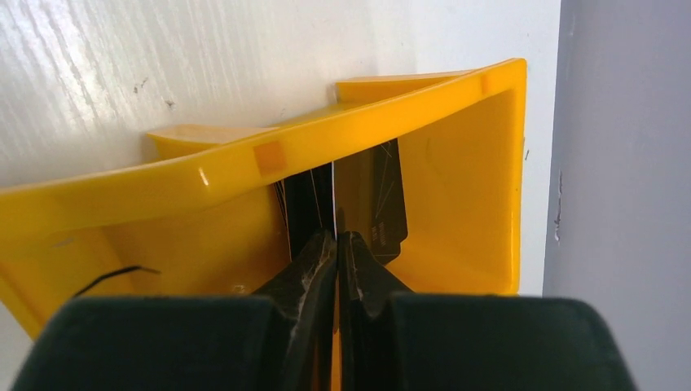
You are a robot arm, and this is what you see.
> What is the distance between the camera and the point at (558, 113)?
Somewhere near 41.0 centimetres.
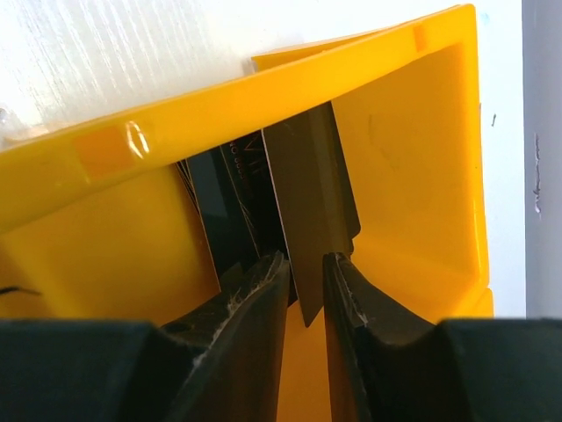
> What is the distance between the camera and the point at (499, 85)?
Somewhere near 31.5 centimetres.
